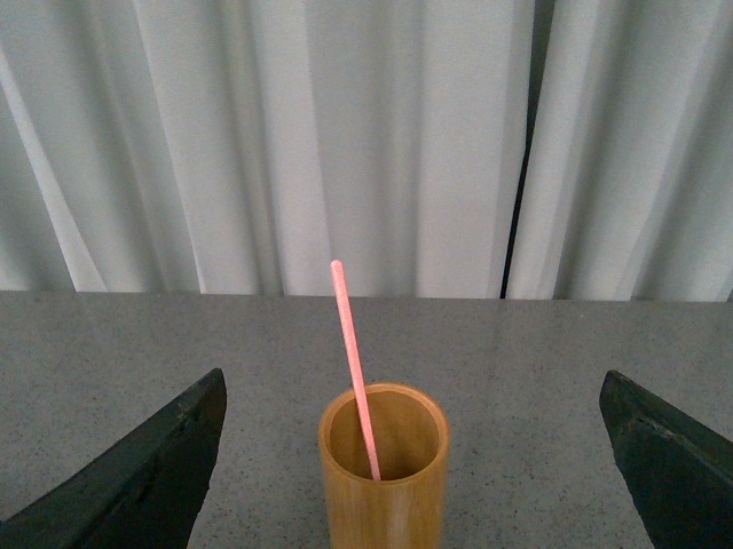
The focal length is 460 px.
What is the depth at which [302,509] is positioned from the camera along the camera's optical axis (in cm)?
37.7

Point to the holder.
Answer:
[384, 480]

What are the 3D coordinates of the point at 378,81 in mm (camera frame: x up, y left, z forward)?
(231, -14, 527)

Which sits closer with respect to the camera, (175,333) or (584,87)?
(584,87)

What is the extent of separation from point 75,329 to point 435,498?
546 millimetres

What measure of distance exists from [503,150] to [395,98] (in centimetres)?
14.3

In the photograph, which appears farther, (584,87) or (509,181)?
(509,181)

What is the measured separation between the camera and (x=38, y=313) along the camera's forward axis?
2.094 ft

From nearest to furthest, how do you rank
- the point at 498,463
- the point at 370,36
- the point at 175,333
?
the point at 498,463
the point at 370,36
the point at 175,333

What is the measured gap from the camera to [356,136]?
0.552m

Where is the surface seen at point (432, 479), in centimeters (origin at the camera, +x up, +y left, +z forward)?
(-11.5, -3.8, 26.2)

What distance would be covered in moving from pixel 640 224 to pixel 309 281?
450mm

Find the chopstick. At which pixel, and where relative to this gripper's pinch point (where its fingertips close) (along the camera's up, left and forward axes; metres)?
(355,367), offset (-0.036, 0.015, 0.206)

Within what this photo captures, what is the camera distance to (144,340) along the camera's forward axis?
58.1 centimetres

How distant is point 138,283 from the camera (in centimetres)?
68.4

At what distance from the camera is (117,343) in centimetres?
57.5

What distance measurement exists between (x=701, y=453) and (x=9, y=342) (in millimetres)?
726

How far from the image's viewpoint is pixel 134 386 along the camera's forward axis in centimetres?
50.8

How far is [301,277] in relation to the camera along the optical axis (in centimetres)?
66.2
